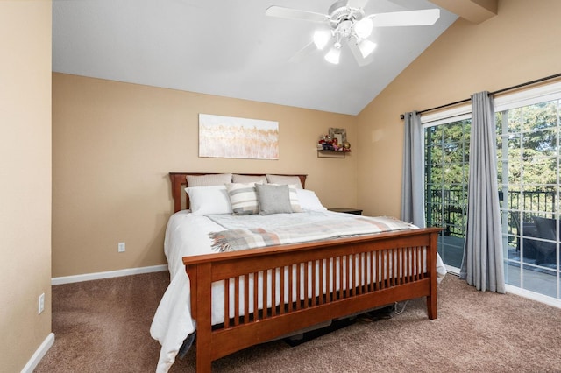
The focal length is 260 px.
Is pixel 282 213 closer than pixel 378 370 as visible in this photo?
No

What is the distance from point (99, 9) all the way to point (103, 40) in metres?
0.33

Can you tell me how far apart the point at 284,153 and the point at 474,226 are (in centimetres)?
246

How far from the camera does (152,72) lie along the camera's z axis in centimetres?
297

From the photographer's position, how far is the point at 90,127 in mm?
2875

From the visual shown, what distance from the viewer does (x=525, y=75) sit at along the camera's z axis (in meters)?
2.40

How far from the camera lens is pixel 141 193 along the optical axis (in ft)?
10.2

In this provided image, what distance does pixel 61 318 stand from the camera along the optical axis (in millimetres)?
2053

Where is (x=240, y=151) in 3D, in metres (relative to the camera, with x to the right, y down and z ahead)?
(-0.55, -0.48, 3.62)

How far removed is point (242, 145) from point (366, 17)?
226 cm

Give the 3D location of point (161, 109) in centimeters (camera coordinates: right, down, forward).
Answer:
(-144, -93, 319)

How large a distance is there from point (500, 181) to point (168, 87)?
151 inches

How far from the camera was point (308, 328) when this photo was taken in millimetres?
1685

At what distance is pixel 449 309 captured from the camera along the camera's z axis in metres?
2.19

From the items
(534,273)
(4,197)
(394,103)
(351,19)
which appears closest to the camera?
(4,197)

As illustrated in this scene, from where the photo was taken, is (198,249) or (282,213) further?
(282,213)

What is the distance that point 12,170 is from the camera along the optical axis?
4.31ft

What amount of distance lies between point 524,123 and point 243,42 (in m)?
2.91

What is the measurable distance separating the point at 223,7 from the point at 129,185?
2.14m

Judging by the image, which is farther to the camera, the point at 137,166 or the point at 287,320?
the point at 137,166

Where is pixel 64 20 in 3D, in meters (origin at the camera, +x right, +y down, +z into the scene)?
(-1.90, -1.46, 2.31)

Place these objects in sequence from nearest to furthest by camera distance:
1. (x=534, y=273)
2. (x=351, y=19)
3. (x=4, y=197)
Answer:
(x=4, y=197), (x=351, y=19), (x=534, y=273)

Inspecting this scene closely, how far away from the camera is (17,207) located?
4.44ft
